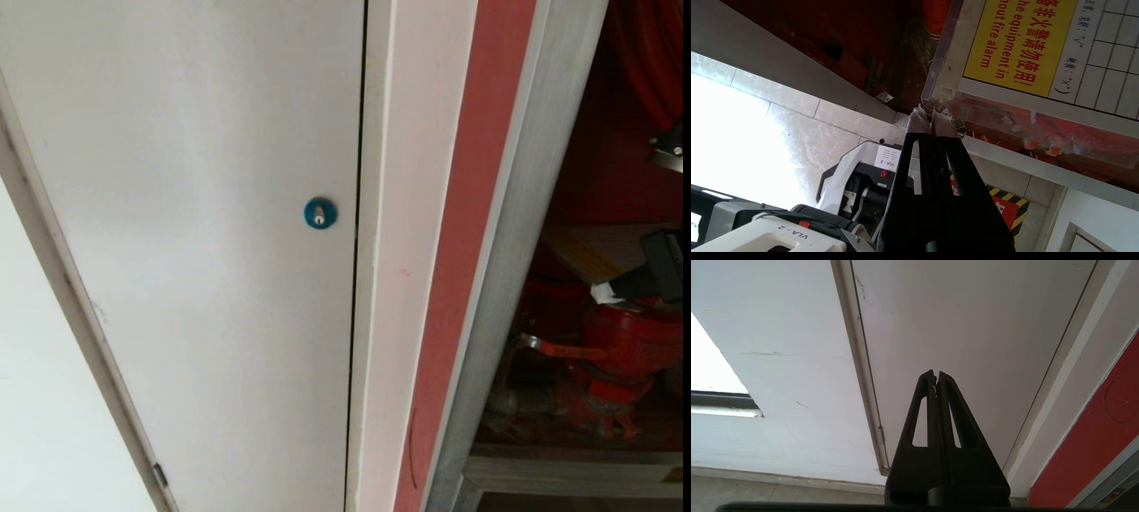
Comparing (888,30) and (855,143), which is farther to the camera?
(855,143)

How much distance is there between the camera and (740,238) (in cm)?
38.2

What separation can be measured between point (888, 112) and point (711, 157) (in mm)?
1602

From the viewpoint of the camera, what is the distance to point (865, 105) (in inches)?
9.85

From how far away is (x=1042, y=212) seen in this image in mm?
1118

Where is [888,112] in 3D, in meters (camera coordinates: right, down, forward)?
(-0.036, -0.018, 0.337)

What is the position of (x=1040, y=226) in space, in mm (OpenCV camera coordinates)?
(556, 450, 1116)

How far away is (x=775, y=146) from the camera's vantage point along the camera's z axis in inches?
53.23

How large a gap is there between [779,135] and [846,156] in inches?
21.23

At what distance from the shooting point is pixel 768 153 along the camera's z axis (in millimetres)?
1358

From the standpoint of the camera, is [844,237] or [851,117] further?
[851,117]

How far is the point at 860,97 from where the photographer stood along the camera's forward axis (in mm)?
234

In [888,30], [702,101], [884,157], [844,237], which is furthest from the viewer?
[702,101]

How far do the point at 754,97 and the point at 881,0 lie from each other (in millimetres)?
1400

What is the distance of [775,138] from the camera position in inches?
53.25

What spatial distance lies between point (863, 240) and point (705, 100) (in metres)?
1.546

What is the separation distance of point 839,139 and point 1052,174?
3.630 feet

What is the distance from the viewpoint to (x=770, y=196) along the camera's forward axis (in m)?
1.349

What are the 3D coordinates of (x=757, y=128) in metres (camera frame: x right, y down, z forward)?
(-0.889, 0.013, 1.375)

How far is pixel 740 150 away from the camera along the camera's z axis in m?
1.390

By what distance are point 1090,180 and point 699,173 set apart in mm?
1886

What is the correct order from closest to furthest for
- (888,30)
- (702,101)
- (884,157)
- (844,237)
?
(888,30) < (844,237) < (884,157) < (702,101)

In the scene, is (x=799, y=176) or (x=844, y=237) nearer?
(x=844, y=237)
